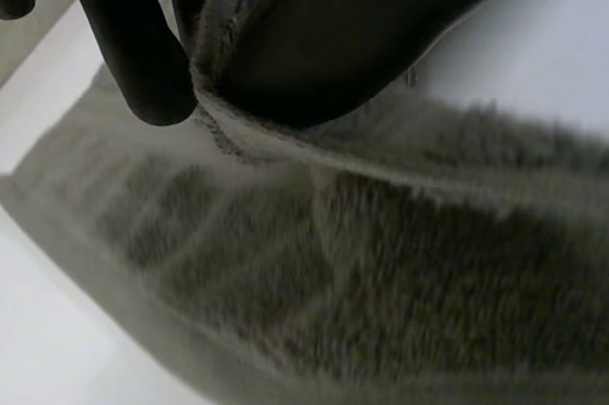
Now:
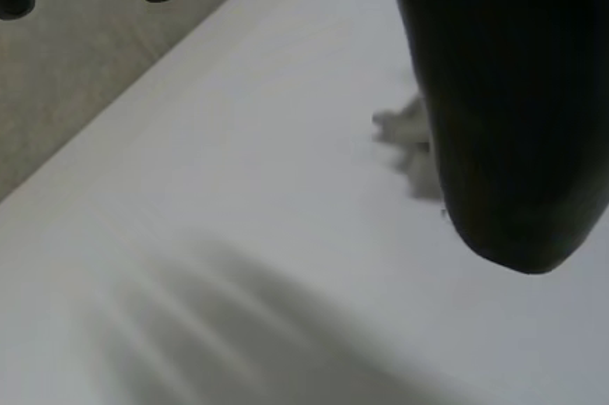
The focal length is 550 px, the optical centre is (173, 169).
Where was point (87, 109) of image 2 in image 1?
[27, 38]
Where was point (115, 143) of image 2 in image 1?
[50, 66]
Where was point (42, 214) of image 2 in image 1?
out of view
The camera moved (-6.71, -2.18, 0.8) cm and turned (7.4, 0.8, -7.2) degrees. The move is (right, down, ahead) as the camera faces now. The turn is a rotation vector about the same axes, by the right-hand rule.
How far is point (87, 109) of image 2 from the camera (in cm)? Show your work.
In image 1: (27, 38)
Lens distortion: small
With the camera's turn undone = (27, 38) rotated by (-7.4, -0.8, 7.2) degrees = (35, 93)
Shift in x = 35 - 87 = -52 px
Pixels from centre = 35 - 173 = -138 px
Depth = (focal length · move right - pixels from centre · move ahead) / shift = (550 · (-6.71) - (-138) · 0.8) / (-52) = (-3690.5 - (-110.4)) / (-52) = -3580.1 / (-52) = 68.8 cm
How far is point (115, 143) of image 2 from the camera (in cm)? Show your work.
In image 1: (50, 66)
Lens distortion: small
With the camera's turn undone = (50, 66) rotated by (-7.4, -0.8, 7.2) degrees = (53, 123)
Shift in x = 53 - 115 = -62 px
Pixels from centre = 53 - 173 = -120 px
Depth = (focal length · move right - pixels from centre · move ahead) / shift = (550 · (-6.71) - (-120) · 0.8) / (-62) = (-3690.5 - (-96)) / (-62) = -3594.5 / (-62) = 58.0 cm
